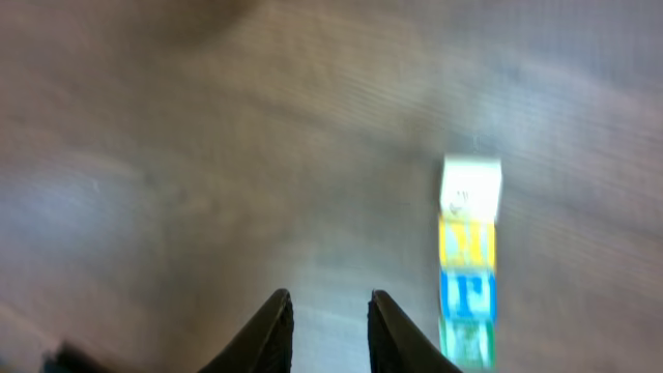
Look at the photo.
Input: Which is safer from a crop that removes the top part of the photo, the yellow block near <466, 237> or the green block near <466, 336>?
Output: The green block.
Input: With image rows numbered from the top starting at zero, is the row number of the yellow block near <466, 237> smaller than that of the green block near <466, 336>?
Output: Yes.
